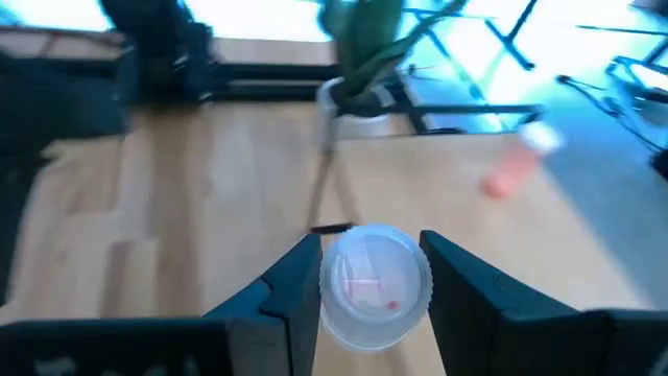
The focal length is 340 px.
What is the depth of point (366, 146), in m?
0.284
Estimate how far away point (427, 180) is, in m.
0.274
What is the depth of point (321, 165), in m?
0.456
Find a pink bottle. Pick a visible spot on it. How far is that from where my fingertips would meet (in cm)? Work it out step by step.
Where the fingertips would meet: at (374, 246), depth: about 10.9 cm
Pink bottle: at (539, 141), depth: about 23.5 cm
Ahead = object depth - fingertip depth = 23.5 - 10.9 = 12.6 cm
Right of the fingertips: about 12.8 cm
Down from the fingertips: about -5.2 cm
Straight-line distance = sqrt(ahead^2 + right^2 + down^2) = sqrt(12.6^2 + 12.8^2 + (-5.2)^2) = 18.7 cm
